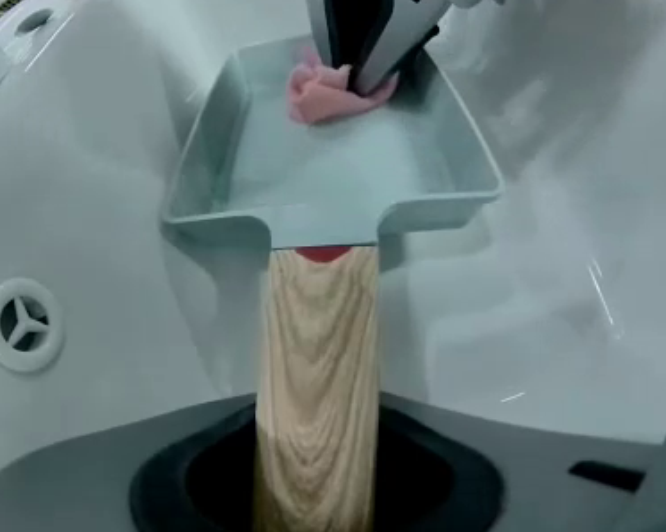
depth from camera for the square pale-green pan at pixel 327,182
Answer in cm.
15.6 centimetres

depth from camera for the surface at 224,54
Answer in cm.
19.6 centimetres

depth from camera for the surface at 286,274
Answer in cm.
9.8 centimetres

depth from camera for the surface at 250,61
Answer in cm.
20.0 centimetres

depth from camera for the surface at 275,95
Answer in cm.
20.6 centimetres

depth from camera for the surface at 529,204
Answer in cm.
16.4 centimetres

